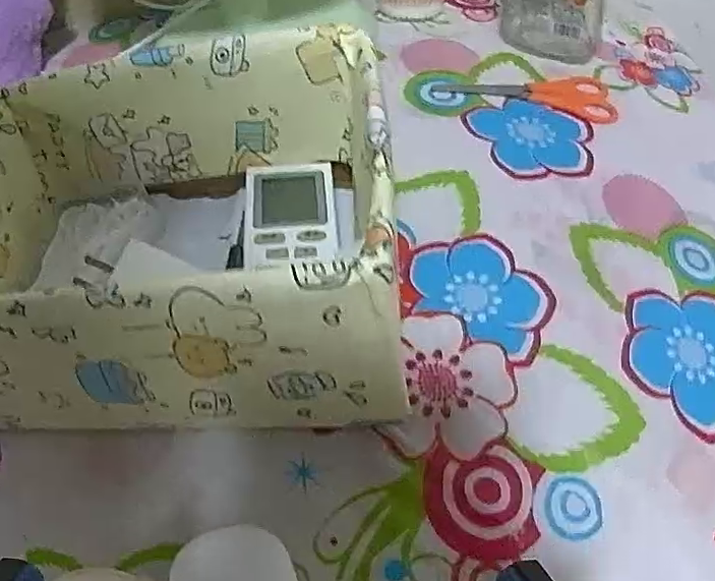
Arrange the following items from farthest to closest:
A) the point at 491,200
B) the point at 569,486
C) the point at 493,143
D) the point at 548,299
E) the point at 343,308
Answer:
the point at 493,143
the point at 491,200
the point at 548,299
the point at 569,486
the point at 343,308

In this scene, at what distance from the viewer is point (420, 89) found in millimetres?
414

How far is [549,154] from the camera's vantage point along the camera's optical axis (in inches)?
14.42

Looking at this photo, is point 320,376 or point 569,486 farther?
point 569,486

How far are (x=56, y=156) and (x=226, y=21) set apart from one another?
0.197 m

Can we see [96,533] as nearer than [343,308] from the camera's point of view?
No

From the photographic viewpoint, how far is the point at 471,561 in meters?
0.219

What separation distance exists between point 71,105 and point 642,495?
0.320m

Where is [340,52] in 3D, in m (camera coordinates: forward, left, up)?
(0.279, 0.005, 0.112)

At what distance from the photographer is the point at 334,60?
282mm

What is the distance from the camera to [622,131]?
1.262 ft

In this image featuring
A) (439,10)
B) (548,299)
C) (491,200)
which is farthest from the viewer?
(439,10)

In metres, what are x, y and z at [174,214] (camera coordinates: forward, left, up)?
(0.334, 0.099, 0.044)

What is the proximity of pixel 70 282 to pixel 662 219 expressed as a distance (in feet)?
1.057

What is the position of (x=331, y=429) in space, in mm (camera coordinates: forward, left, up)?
(256, 11, -58)

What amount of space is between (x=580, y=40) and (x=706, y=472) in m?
0.316

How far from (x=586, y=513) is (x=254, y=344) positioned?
147 mm

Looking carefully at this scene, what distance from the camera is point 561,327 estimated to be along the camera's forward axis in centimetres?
28.6

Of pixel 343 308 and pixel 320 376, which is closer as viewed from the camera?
pixel 343 308

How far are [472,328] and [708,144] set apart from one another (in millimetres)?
247

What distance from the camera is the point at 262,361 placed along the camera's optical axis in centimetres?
20.6

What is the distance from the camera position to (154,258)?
264 millimetres

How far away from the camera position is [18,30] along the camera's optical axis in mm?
440
